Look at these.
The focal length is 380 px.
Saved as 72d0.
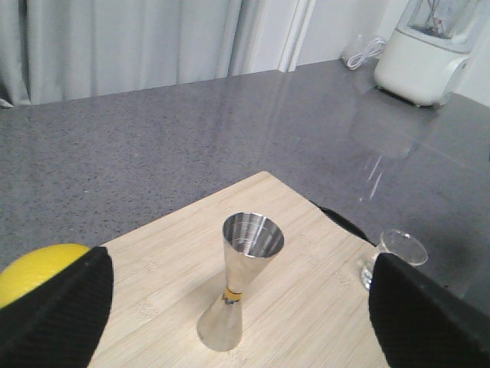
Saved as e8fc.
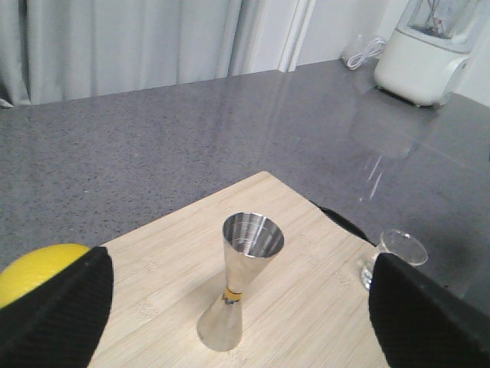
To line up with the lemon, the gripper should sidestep left.
